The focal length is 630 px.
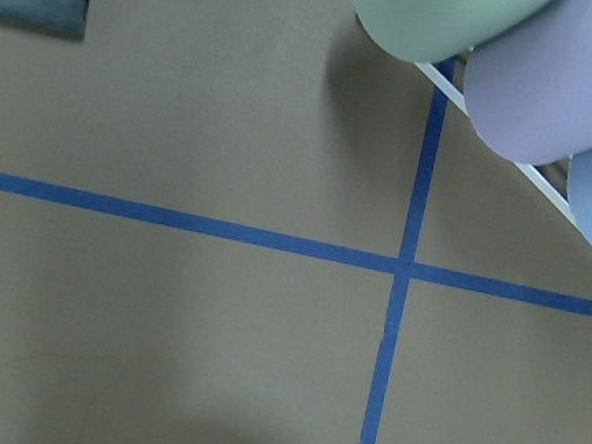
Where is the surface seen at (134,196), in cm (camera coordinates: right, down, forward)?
(-10.1, -1.6, 40.1)

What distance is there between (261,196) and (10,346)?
18.0 cm

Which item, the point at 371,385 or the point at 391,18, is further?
the point at 371,385

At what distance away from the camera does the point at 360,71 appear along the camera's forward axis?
419 millimetres

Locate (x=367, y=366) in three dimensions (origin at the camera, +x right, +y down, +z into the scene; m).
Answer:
(0.046, 0.093, 0.403)

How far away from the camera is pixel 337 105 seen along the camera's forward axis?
1.367 ft

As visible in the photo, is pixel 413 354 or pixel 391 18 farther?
pixel 413 354

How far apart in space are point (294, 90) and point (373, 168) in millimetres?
72

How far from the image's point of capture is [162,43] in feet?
1.344

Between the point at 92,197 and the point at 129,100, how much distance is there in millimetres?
65

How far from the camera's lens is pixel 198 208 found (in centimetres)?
40.4

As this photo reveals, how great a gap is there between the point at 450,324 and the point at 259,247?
0.442ft

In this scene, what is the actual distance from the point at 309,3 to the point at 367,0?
130mm

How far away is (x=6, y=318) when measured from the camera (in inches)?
15.28

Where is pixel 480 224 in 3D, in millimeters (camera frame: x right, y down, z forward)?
(122, 2, 415)

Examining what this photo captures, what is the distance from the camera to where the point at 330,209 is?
410 millimetres

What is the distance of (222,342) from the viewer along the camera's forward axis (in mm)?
397

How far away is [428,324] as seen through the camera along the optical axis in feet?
1.338

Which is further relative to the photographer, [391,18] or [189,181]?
[189,181]

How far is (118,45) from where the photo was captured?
405mm

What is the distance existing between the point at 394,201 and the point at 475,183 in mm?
55
